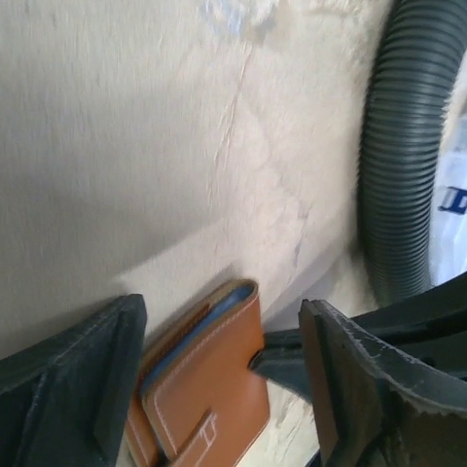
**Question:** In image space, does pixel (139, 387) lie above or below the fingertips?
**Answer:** below

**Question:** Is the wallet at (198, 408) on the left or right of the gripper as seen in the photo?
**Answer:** left

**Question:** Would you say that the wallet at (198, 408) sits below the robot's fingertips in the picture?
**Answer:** yes

